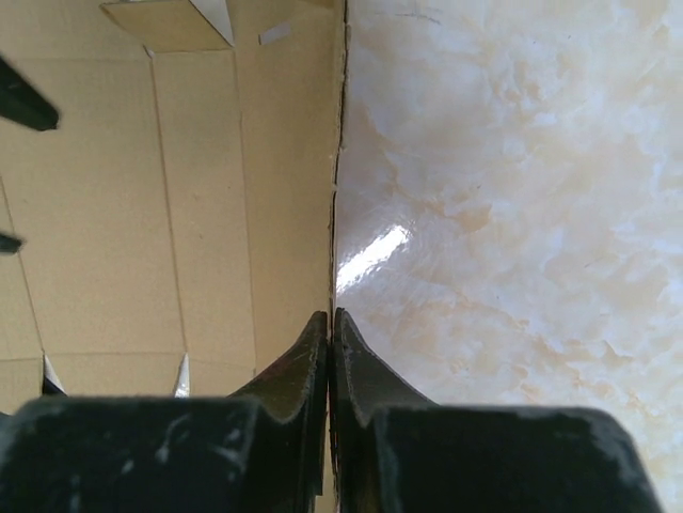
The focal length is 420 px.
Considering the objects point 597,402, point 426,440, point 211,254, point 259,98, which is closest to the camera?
point 426,440

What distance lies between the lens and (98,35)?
20.7 cm

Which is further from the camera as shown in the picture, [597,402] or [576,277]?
[597,402]

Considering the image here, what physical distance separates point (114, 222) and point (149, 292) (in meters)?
0.04

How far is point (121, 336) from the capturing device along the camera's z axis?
0.26 metres

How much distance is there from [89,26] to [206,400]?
0.24 meters

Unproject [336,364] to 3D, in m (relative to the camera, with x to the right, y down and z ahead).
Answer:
(-0.001, 0.024, 0.095)

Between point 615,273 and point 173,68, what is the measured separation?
0.921 feet

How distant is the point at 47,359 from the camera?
0.26m

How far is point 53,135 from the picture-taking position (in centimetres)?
22.0

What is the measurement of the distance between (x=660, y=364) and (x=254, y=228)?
11.08 inches

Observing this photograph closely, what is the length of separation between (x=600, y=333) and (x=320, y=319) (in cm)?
22.7

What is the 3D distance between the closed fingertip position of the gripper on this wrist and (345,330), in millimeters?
33

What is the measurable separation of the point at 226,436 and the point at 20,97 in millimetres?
132

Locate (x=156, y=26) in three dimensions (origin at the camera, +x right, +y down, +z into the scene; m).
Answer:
(-0.090, -0.114, 0.202)

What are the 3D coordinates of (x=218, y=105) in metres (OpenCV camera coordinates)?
(-0.064, -0.080, 0.217)

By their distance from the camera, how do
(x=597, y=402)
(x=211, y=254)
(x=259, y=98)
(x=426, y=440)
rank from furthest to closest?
(x=597, y=402) > (x=211, y=254) > (x=259, y=98) > (x=426, y=440)

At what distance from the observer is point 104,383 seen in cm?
26.9

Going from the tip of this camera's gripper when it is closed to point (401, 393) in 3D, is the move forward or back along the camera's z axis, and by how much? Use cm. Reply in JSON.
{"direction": "back", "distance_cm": 7.2}

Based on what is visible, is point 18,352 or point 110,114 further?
point 18,352

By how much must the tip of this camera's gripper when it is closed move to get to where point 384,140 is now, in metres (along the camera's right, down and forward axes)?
(0.027, -0.086, 0.081)

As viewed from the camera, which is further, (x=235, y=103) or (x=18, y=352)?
(x=18, y=352)

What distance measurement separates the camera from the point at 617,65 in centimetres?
22.1

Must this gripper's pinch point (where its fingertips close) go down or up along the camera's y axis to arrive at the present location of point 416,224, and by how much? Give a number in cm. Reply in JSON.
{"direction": "up", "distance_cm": 4.1}

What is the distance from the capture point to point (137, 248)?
0.789 ft

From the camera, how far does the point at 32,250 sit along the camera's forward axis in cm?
23.9

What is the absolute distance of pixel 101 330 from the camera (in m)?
0.26
